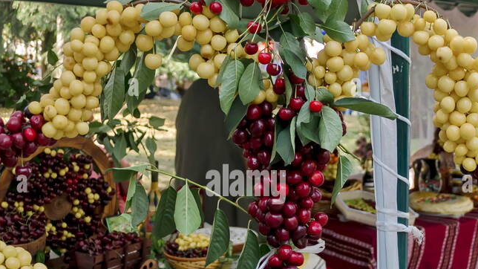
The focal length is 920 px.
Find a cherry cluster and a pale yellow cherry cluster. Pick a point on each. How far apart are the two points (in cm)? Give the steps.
Cherry cluster: at (294, 185), depth ≈ 159.0 cm
Pale yellow cherry cluster: at (457, 89), depth ≈ 155.9 cm
Offset in the image plane ≈ 32.0 cm
Depth offset = 159.0 - 155.9 = 3.1 cm
Straight-line distance = sqrt(offset in the image plane^2 + depth offset^2) = sqrt(32.0^2 + 3.1^2) = 32.1 cm
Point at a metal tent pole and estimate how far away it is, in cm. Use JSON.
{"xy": [388, 245], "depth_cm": 192.9}
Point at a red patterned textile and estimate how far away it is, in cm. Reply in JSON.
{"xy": [443, 245], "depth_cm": 412.8}
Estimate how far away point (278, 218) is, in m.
1.567
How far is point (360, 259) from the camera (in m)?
4.213
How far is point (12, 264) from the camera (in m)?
1.535
